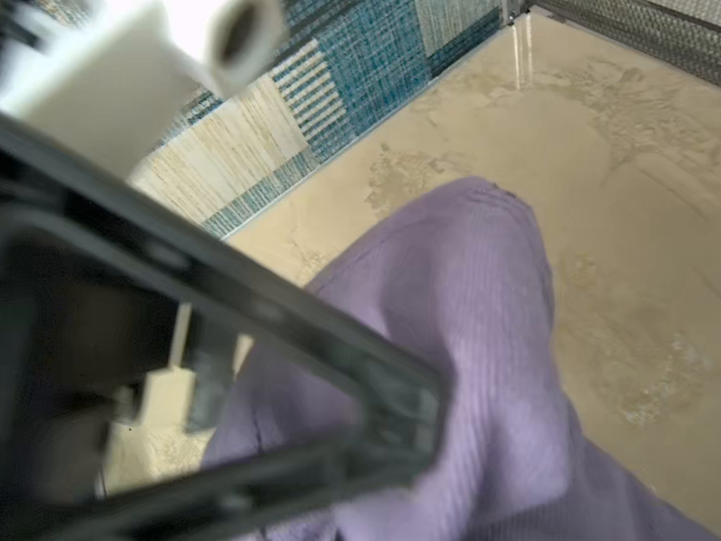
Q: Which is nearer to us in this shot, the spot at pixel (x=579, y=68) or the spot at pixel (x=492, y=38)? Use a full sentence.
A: Of the two, the spot at pixel (x=579, y=68) and the spot at pixel (x=492, y=38), the one nearest the camera is the spot at pixel (x=579, y=68).
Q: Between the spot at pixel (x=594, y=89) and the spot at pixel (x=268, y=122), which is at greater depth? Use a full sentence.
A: When the spot at pixel (x=594, y=89) and the spot at pixel (x=268, y=122) are compared by camera distance, the farther is the spot at pixel (x=268, y=122).
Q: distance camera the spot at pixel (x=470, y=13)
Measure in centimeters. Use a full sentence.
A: Looking through the camera, the spot at pixel (x=470, y=13) is about 59.8 cm away.
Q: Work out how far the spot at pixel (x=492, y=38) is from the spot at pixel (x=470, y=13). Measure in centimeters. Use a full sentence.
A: The 3D distance between the spot at pixel (x=492, y=38) and the spot at pixel (x=470, y=13) comes to 6.6 cm.
